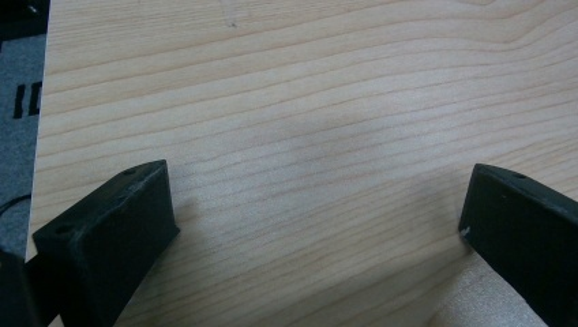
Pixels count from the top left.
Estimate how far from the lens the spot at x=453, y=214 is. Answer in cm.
12.9 cm.
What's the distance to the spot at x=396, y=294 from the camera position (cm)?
11.5 cm.
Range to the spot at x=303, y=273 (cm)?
11.8 cm.
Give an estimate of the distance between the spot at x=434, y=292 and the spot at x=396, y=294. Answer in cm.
1.5 cm.
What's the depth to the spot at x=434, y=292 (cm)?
11.6 cm.
